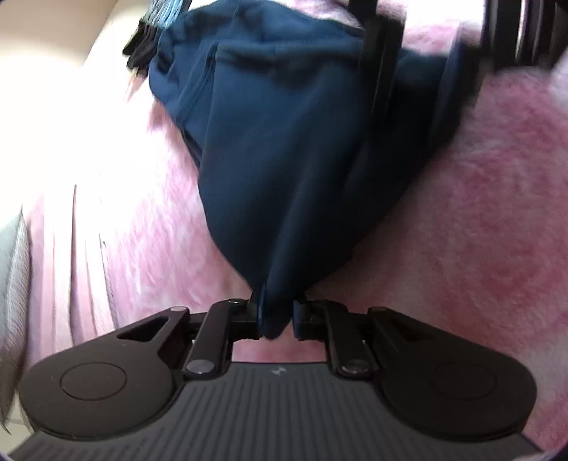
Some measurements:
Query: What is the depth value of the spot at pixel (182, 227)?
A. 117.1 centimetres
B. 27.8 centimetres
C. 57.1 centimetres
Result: B
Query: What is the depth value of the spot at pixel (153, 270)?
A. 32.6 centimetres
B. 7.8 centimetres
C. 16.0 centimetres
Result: A
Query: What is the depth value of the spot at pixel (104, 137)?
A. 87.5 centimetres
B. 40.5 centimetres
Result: A
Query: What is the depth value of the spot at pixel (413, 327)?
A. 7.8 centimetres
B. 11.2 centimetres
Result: A
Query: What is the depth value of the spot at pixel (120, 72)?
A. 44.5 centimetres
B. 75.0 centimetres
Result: B
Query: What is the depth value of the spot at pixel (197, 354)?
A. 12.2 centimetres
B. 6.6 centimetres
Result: B
